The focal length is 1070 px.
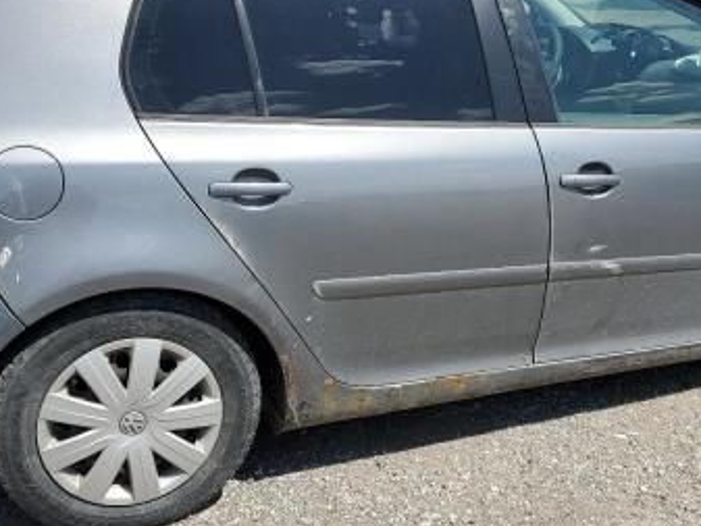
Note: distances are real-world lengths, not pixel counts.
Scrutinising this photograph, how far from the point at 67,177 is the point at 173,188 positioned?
262mm

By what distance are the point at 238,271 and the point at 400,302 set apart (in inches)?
19.9

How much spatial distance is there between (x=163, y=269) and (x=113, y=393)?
0.37 metres

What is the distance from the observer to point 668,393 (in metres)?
3.91

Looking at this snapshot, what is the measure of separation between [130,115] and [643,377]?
7.41 feet

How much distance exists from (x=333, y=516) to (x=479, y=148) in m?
1.15

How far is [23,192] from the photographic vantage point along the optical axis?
8.84 ft

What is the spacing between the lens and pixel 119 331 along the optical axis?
2835mm

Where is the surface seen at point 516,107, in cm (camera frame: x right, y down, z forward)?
(50, -46, 315)

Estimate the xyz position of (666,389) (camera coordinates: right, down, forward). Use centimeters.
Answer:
(118, 47, 394)

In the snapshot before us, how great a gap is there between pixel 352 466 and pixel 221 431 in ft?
1.83

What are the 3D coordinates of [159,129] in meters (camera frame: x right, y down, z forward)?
(-0.50, -0.35, 2.80)

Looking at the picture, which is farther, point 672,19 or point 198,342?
point 672,19

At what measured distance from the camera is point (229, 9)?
2.91 m

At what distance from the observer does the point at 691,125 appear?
3415mm

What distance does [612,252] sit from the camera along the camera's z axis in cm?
331

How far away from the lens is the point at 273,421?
10.6 feet

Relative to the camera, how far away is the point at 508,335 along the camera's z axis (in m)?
3.30

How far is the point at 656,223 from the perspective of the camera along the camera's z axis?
3.34 m

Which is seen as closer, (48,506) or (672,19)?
(48,506)
